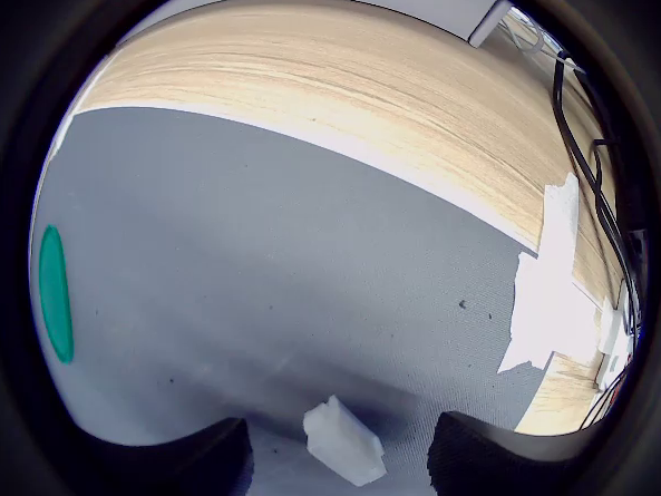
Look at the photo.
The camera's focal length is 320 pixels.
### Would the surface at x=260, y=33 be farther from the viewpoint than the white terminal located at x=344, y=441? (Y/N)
Y.

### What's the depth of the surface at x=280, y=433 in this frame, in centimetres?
It's roughly 8.4 cm from the lens.

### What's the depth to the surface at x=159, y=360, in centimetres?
About 8.5 cm from the camera.

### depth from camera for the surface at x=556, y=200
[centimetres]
The camera is 9.4 cm from the surface at x=556, y=200.

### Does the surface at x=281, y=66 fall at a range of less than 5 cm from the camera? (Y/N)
N.

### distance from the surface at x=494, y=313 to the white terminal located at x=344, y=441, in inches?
2.5 in

